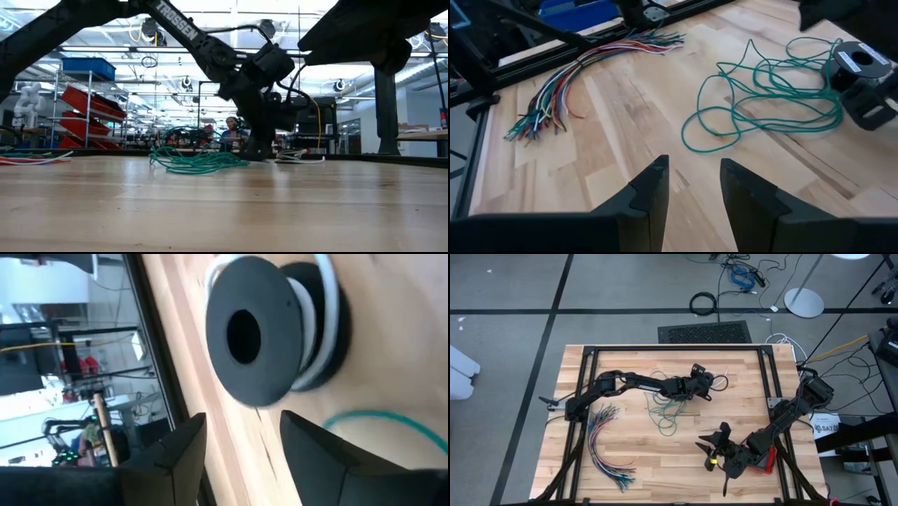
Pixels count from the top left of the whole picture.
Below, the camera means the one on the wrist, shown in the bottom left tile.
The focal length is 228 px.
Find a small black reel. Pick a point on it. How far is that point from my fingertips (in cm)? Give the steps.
Where the fingertips would meet: pixel (246, 422), depth ~ 11.0 cm
Small black reel: pixel (244, 327), depth ~ 11.3 cm
Ahead = object depth - fingertip depth = 11.3 - 11.0 = 0.3 cm
Right of the fingertips ~ -0.1 cm
Down from the fingertips ~ -4.6 cm
Straight-line distance = sqrt(ahead**2 + right**2 + down**2) = sqrt(0.3**2 + (-0.1)**2 + (-4.6)**2) = 4.6 cm
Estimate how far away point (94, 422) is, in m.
2.05
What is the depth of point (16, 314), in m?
4.16
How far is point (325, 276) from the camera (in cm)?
9.9
